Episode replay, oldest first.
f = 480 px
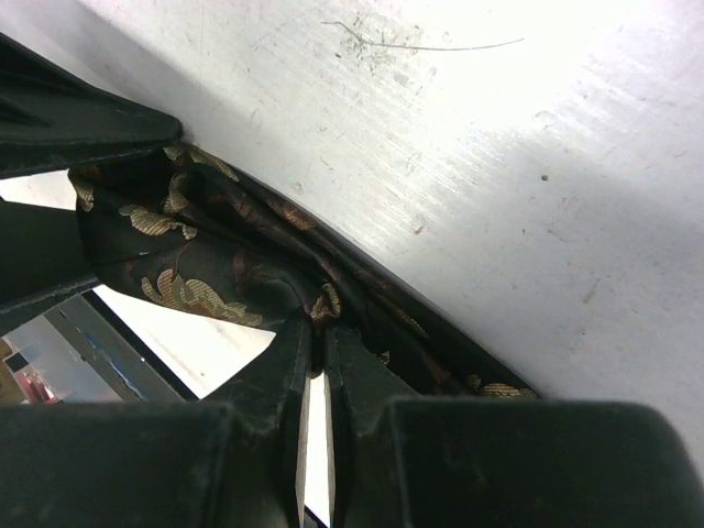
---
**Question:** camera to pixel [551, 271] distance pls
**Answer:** About 10.0 cm.

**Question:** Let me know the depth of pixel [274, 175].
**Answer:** About 13.7 cm.

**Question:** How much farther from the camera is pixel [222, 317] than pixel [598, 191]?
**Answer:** About 5.6 cm.

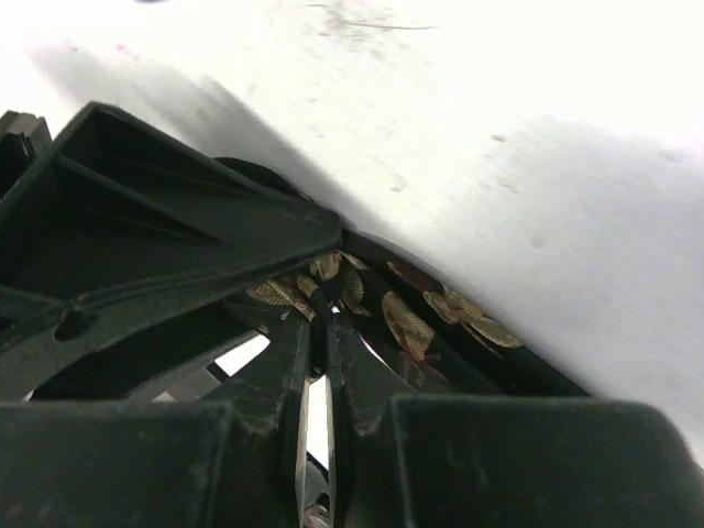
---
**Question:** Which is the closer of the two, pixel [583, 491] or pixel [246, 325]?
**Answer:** Pixel [583, 491].

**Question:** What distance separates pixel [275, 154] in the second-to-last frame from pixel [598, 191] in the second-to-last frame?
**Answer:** About 8.1 cm.

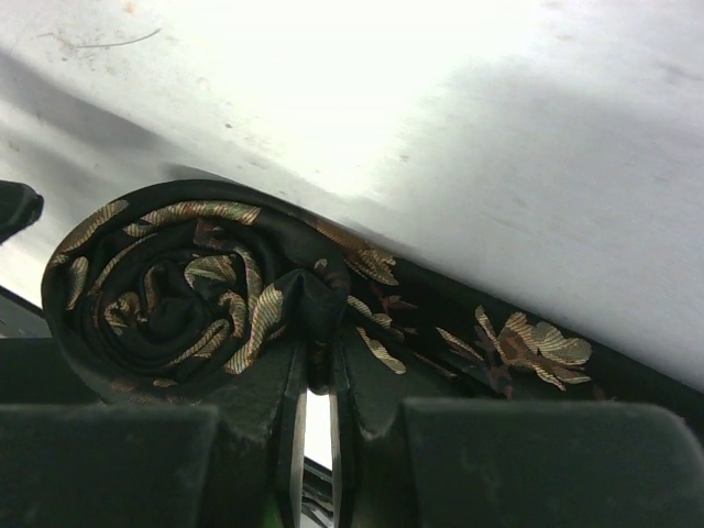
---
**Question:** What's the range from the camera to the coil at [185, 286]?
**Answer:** About 11.3 cm.

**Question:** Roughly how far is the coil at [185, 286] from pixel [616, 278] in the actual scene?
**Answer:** About 9.5 cm.

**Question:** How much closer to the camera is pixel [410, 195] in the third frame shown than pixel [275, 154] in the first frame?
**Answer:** 2.5 cm.

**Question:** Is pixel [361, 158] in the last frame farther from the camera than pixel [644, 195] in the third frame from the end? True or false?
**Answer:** True.

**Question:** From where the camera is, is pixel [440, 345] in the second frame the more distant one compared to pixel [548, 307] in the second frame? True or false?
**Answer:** True.

